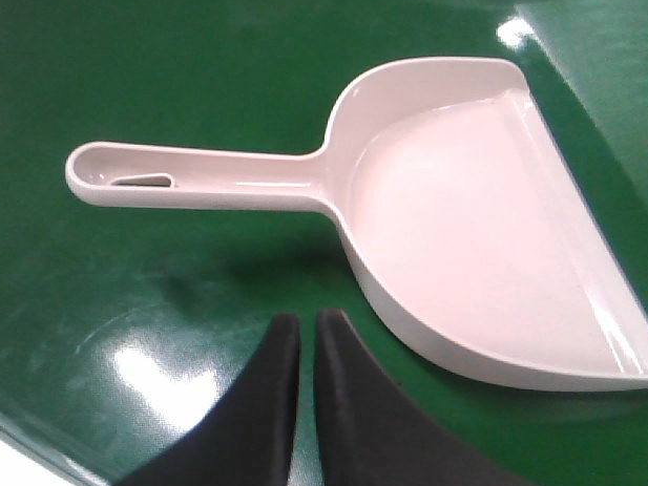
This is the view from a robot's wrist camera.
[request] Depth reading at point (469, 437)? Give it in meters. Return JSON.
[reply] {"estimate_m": 0.267}
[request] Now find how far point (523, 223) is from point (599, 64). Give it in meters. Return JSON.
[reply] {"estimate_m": 0.174}
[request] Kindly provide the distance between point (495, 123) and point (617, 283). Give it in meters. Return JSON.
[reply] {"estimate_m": 0.133}
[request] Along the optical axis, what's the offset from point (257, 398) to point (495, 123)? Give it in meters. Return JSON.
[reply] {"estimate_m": 0.286}
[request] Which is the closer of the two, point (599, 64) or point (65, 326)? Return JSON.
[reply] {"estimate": "point (65, 326)"}
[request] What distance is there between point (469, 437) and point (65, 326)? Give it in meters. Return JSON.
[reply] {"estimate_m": 0.225}
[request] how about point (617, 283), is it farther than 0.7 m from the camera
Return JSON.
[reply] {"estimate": false}
